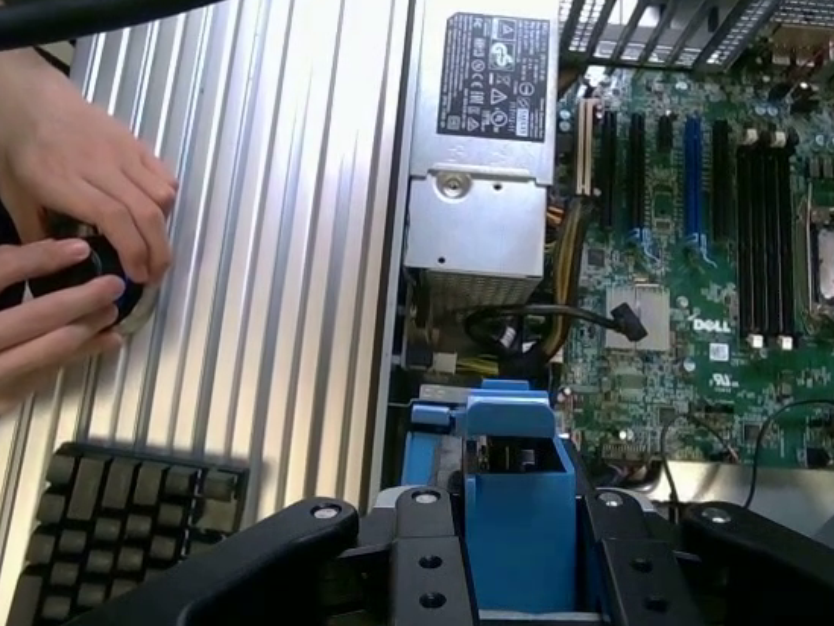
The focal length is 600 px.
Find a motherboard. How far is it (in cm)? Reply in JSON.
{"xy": [764, 231], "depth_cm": 42.9}
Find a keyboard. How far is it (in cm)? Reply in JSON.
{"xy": [122, 515], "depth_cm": 37.7}
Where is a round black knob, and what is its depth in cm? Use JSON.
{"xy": [102, 262], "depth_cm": 38.2}
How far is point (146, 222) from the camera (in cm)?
39.0
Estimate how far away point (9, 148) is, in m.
0.382
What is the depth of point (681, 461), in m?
0.403
